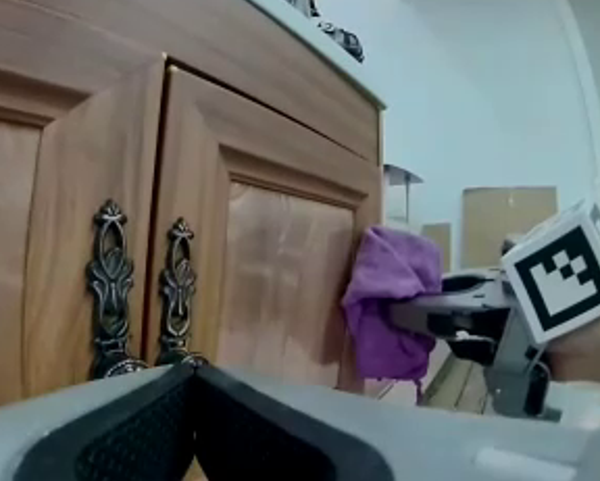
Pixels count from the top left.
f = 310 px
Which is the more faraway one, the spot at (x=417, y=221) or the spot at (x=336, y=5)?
the spot at (x=336, y=5)
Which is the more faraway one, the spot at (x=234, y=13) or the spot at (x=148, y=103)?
the spot at (x=234, y=13)
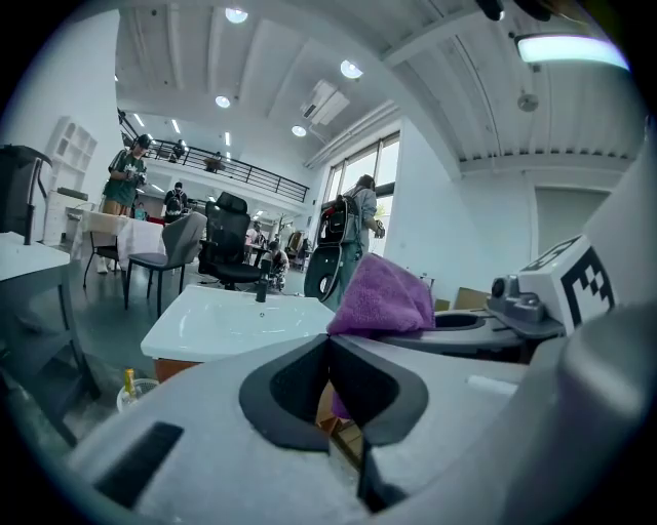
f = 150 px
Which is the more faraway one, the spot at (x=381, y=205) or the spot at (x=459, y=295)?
the spot at (x=381, y=205)
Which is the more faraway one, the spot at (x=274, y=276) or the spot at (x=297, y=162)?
the spot at (x=297, y=162)
